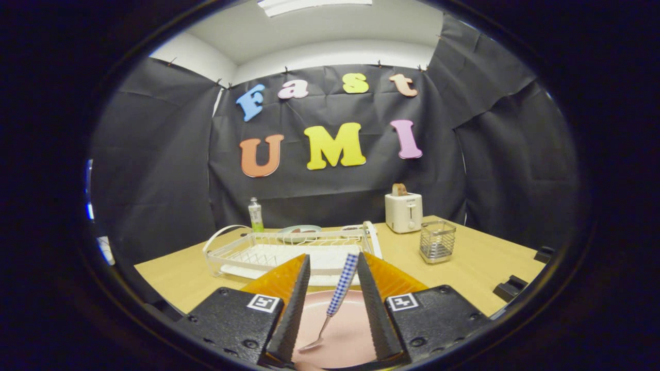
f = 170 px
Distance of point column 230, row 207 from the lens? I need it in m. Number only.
0.977

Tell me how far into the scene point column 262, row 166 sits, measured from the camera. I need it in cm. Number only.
99.1

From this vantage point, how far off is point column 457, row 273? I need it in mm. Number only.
235

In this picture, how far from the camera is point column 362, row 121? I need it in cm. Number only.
98.8

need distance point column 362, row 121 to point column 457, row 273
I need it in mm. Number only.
1046

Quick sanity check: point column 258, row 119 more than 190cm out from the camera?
no

